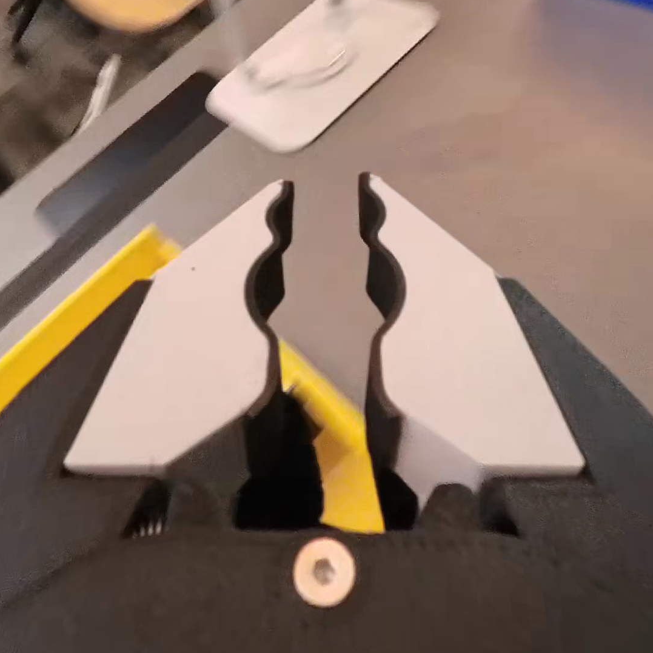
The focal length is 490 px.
What is the depth value of the point at [168, 348]? Answer in centimeters. Maybe 8.1 centimetres.
From where this photo was taken, how far away is the point at [22, 304]? Answer in centimeters. Looks like 46.9 centimetres.
how far away is the point at [144, 290] from the camera in this shot
Answer in centimeters. I'd estimate 9.2 centimetres.
depth from camera for the point at [449, 465]
Answer in centimeters. I'd say 6.9 centimetres.
How do the point at [19, 356] and the point at [85, 393] compare, which is closer to the camera? That's the point at [85, 393].
Where along the depth axis is the point at [415, 30], counting from the camera? Answer in centimeters. The camera is 45.6 centimetres from the point at [415, 30].
Not the pixel distance, the real one: how far is the point at [85, 393] from the point at [415, 30]? Answer in centimeters. Best guess: 51.2 centimetres.
